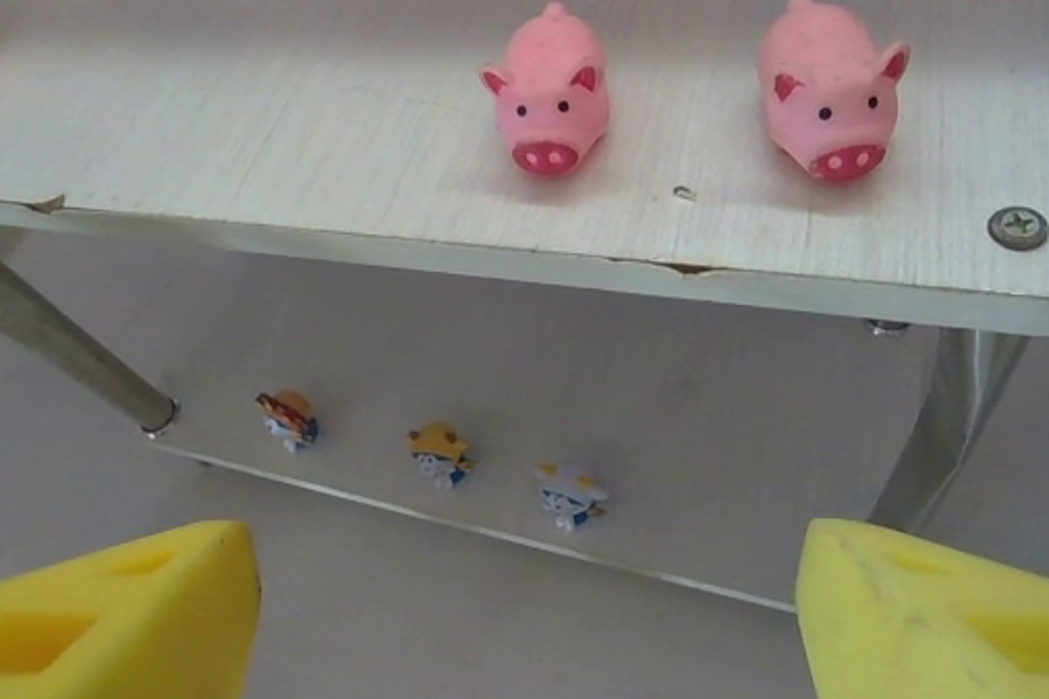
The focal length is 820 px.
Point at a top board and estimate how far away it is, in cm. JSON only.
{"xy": [233, 63], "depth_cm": 30.0}
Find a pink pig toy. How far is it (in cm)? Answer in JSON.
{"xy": [832, 84], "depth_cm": 19.1}
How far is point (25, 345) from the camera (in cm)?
46.5
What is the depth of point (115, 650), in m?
0.065
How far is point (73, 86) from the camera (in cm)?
31.6
